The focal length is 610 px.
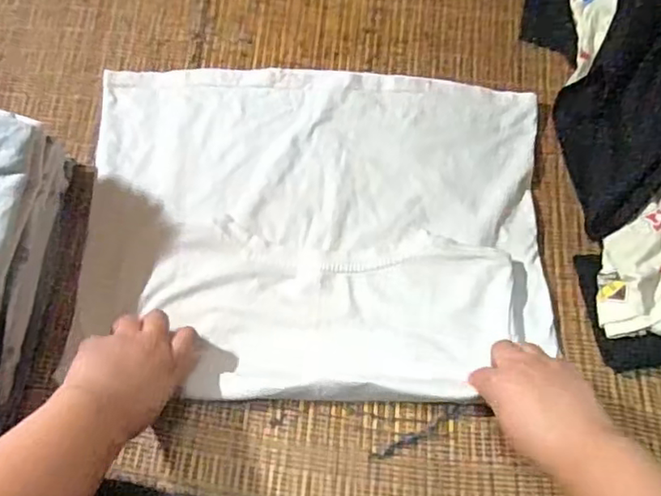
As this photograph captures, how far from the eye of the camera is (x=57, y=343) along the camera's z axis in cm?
52.2

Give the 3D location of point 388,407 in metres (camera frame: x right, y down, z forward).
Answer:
(0.048, 0.135, 0.506)

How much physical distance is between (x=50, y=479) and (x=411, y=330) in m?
0.32

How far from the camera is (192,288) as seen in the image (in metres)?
0.54

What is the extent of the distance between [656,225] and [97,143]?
53.2 cm

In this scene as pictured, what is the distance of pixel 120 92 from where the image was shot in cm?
62.4

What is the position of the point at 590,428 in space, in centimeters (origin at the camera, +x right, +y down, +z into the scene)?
(16.5, 11.7, 39.2)

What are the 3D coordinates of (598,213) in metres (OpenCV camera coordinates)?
(0.254, -0.031, 0.595)

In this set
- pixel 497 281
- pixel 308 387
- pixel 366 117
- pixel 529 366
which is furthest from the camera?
pixel 366 117

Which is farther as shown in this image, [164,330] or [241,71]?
[241,71]

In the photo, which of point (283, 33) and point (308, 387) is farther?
point (283, 33)

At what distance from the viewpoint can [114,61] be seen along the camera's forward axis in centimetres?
64.4

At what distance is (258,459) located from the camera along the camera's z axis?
47.6 centimetres

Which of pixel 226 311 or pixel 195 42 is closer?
pixel 226 311

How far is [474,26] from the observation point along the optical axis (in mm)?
678

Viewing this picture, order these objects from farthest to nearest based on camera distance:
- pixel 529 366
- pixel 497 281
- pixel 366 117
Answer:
pixel 366 117
pixel 497 281
pixel 529 366

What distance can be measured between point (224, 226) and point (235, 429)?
19.0cm

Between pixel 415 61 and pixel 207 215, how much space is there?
27.7 centimetres

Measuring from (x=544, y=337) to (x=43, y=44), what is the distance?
58.2cm

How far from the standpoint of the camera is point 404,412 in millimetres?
505

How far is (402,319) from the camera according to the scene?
0.54 meters

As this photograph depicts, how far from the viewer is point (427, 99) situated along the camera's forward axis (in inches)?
25.20

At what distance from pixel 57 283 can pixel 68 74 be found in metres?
0.24
